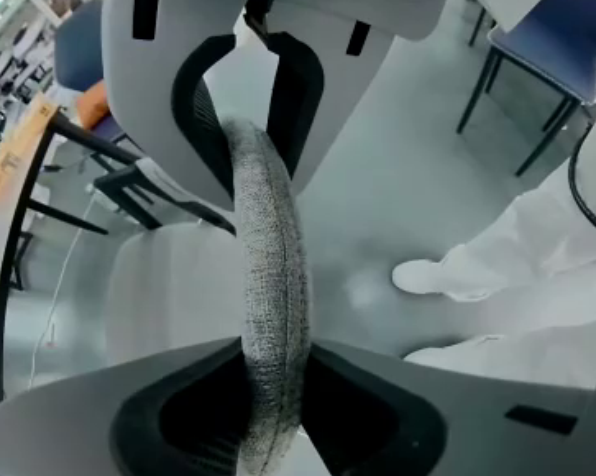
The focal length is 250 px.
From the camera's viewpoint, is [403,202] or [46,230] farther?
[46,230]

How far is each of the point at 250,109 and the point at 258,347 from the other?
1369mm

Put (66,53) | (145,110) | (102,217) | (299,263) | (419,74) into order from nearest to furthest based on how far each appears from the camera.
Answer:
(145,110) → (299,263) → (66,53) → (419,74) → (102,217)

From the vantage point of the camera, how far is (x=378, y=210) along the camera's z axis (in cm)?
91.6

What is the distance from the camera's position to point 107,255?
1.151m

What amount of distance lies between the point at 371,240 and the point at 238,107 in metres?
1.004

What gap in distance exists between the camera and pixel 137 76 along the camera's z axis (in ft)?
0.181

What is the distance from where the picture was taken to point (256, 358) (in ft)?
0.280

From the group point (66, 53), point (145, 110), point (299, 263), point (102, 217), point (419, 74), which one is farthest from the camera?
point (102, 217)

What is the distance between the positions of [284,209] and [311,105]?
0.042 m

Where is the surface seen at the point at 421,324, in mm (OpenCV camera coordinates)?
(412, 289, 779)

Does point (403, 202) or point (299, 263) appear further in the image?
point (403, 202)

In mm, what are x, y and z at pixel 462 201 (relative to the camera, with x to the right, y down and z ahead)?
(630, -131, 863)

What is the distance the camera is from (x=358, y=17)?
59 mm

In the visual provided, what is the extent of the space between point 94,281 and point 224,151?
1.531 metres

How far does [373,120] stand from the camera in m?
1.029

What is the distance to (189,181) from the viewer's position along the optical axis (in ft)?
0.323

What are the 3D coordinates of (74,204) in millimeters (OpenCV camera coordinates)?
(-1559, -213, 1329)

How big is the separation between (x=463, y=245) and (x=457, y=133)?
567mm

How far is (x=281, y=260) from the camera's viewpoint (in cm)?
9.6

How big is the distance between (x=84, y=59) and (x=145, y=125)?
1.207 meters

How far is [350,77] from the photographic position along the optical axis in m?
0.079

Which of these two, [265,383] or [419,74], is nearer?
[265,383]
